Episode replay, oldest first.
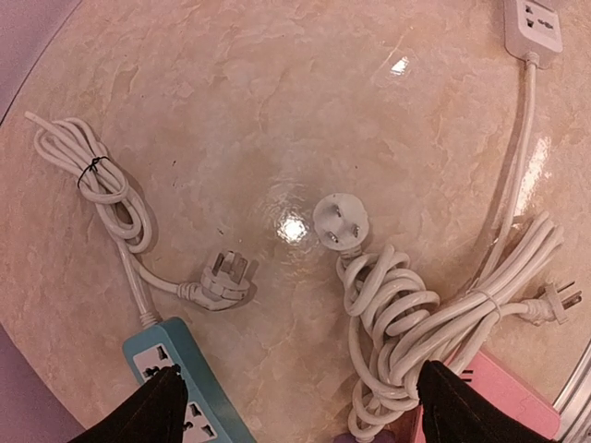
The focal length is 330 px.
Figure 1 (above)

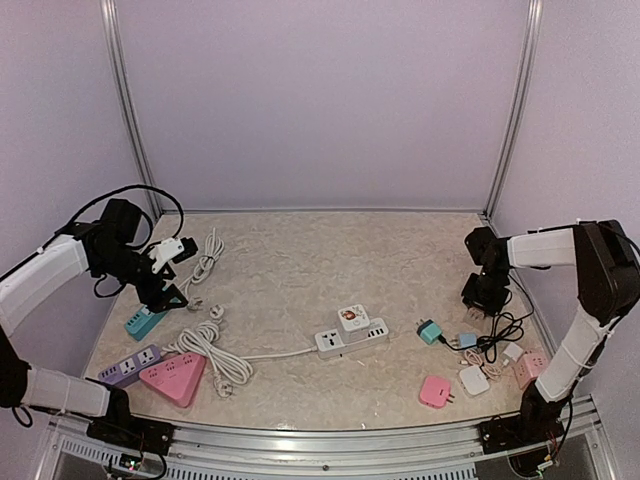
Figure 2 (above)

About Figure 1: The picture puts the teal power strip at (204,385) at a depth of 21.8 cm.
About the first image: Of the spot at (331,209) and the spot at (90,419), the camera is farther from the spot at (90,419).
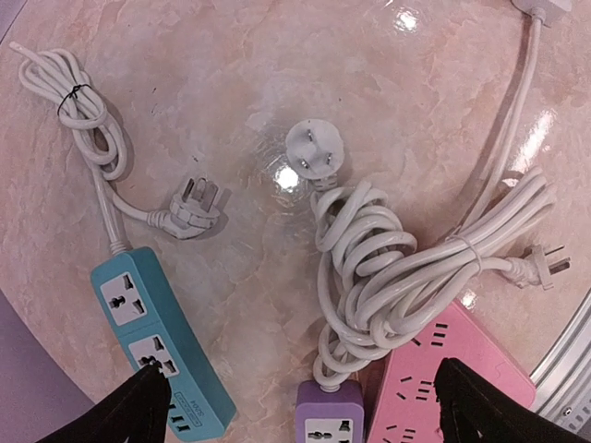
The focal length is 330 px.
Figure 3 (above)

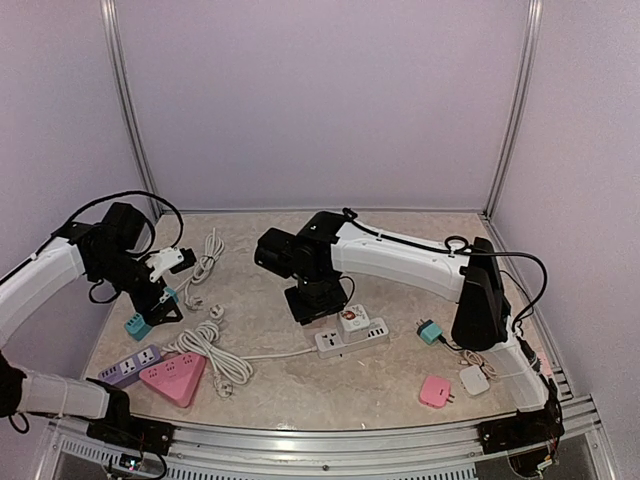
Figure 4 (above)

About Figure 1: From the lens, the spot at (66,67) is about 29.4 cm away.
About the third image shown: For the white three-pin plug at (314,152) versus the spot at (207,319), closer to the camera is the white three-pin plug at (314,152).
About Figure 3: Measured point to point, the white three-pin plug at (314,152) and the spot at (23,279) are 33.2 cm apart.
